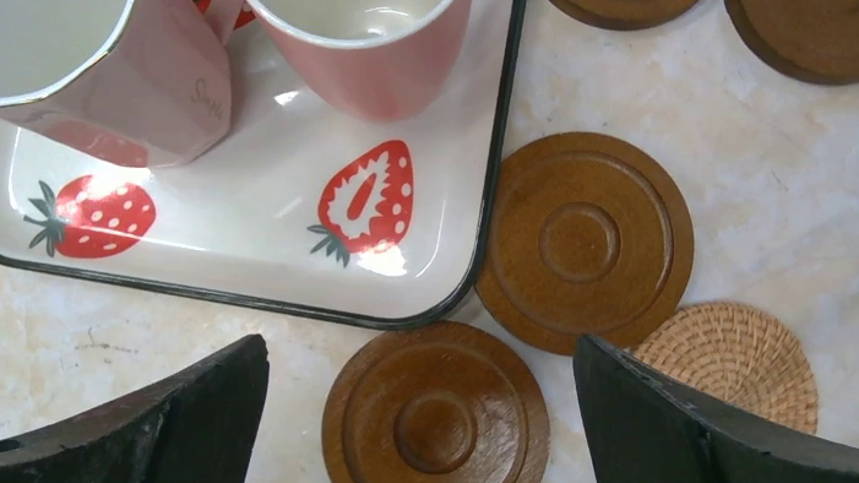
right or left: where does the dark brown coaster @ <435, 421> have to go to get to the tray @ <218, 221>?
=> left
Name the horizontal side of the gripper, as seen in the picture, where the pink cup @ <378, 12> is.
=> left
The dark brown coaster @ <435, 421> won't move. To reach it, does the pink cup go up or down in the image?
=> down
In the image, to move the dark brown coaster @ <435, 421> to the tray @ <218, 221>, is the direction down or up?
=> up
